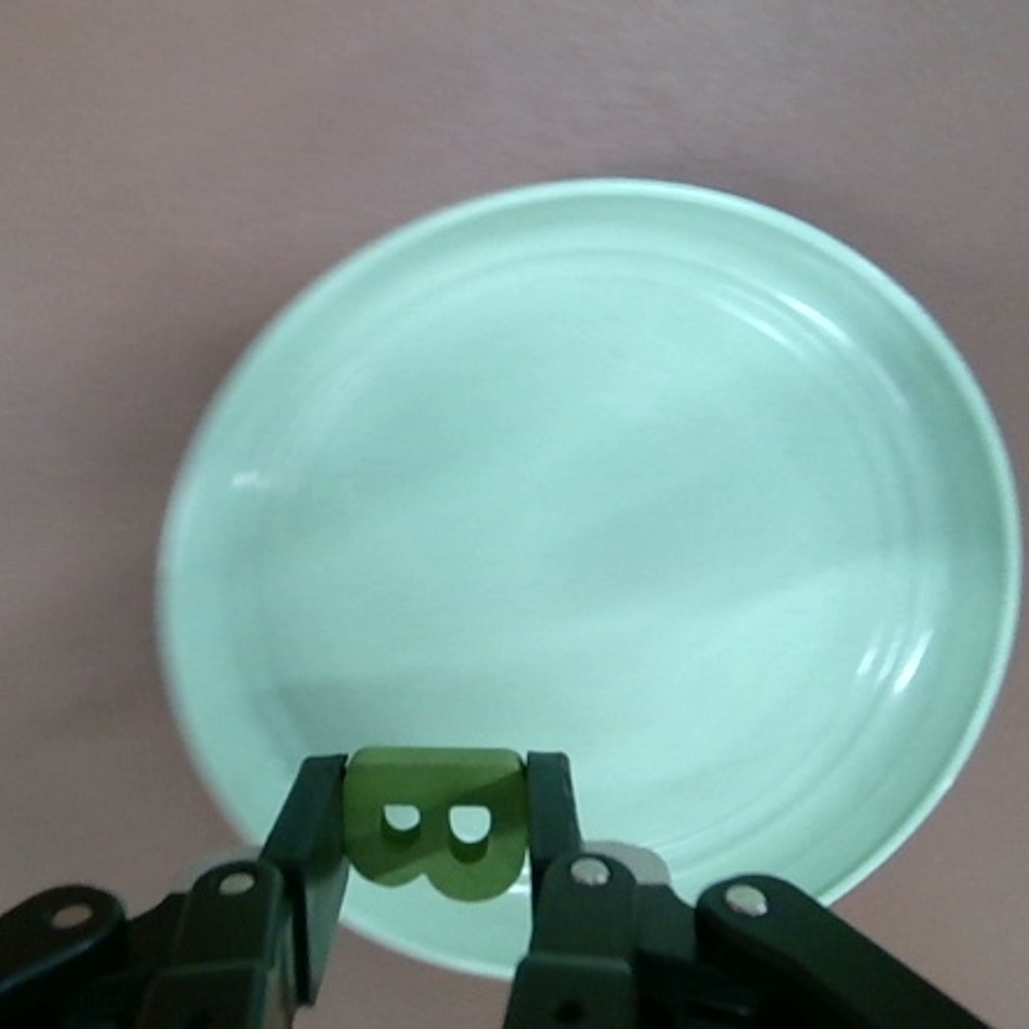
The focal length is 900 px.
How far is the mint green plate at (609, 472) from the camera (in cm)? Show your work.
True size ≈ 19.4 cm
Edge pixels: (182, 471), (1017, 586)
Apparent size = √((1017 - 182)² + (586 - 471)²) = 843 px
Distance from the camera = focal length × true size / apparent size = 900 × 19.4 / 843 = 20.7 cm
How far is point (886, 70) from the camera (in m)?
0.21
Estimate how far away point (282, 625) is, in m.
0.22
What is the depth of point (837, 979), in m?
0.09
